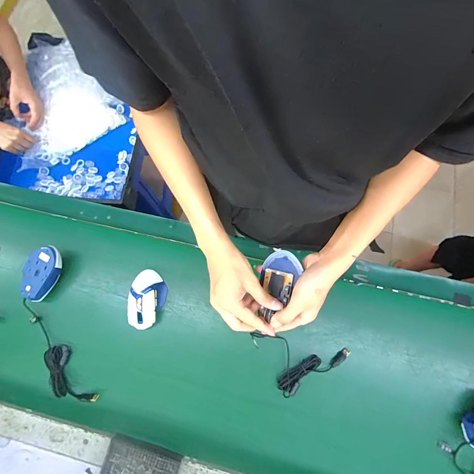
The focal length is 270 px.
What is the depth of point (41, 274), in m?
0.559
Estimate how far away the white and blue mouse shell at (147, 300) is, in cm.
57.4
